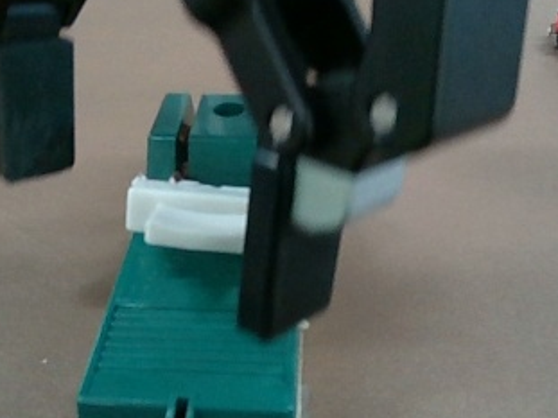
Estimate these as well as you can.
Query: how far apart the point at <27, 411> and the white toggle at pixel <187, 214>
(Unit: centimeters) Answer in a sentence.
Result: The estimated distance from the white toggle at pixel <187, 214> to the point at <27, 411> is 6.6 centimeters.
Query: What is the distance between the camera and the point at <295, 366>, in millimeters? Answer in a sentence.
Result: The point at <295, 366> lies at roughly 141 millimeters from the camera.
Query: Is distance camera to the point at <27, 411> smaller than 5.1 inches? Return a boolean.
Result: false
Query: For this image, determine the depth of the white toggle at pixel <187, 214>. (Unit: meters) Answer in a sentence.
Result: Along the camera's viewing axis, the white toggle at pixel <187, 214> is 0.150 meters out.
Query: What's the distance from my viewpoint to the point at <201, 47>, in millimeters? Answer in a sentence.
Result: The point at <201, 47> lies at roughly 361 millimeters from the camera.
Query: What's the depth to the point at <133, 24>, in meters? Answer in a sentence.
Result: The point at <133, 24> has a depth from the camera of 0.389 meters.
